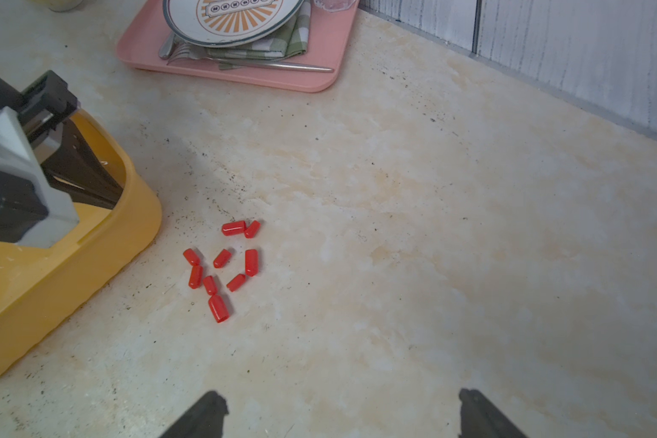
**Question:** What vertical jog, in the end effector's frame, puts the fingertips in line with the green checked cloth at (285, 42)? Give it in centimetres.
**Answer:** 12.5 cm up.

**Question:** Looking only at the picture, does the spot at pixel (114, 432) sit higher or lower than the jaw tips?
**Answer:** Lower.

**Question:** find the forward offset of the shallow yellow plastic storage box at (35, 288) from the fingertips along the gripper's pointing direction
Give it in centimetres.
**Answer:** About 11.0 cm.

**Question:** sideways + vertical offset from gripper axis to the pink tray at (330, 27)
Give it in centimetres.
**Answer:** 2.3 cm left, then 14.7 cm up.

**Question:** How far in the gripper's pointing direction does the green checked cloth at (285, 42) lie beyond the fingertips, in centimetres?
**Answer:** About 36.2 cm.

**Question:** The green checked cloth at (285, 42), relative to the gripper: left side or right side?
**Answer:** Left.

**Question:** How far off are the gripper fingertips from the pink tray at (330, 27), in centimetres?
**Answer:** About 43.3 cm.

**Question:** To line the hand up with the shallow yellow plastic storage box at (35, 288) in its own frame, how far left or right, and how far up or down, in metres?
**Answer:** 0.234 m left, then 0.044 m down.

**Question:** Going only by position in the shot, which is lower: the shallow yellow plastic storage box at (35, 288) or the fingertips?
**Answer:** The fingertips.

